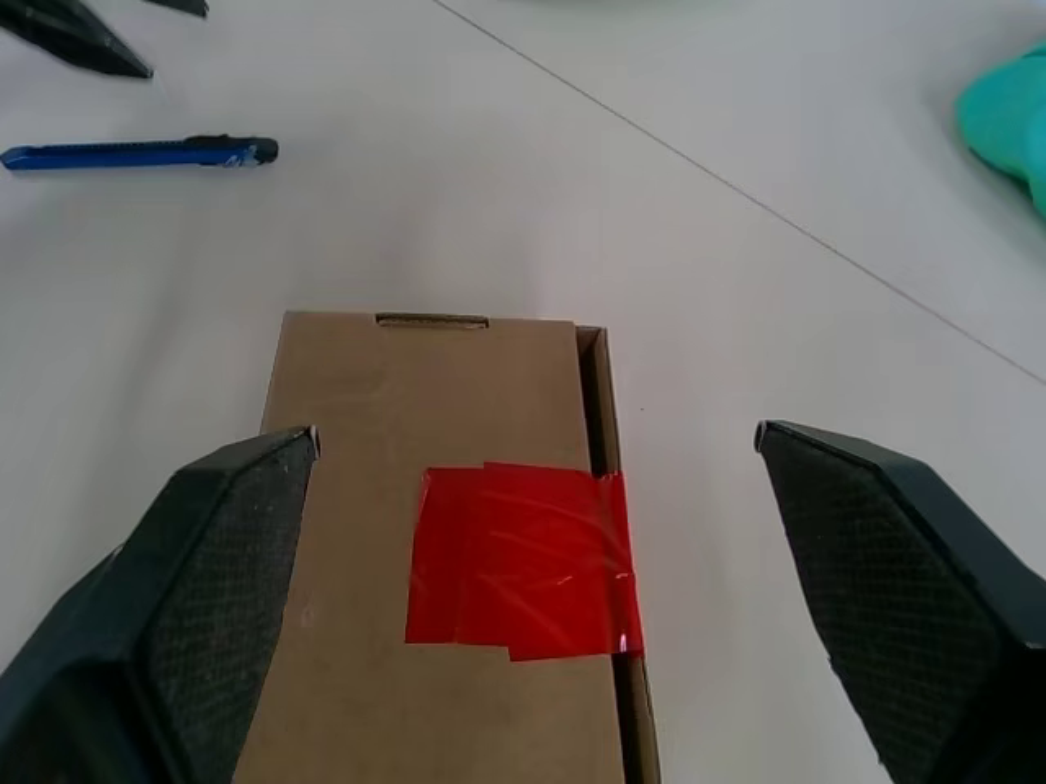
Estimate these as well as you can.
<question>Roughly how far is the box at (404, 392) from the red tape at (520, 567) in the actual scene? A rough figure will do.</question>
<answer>Roughly 5 cm.</answer>
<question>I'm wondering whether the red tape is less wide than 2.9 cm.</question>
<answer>No.</answer>
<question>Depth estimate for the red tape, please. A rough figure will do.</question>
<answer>That's 15 cm.</answer>
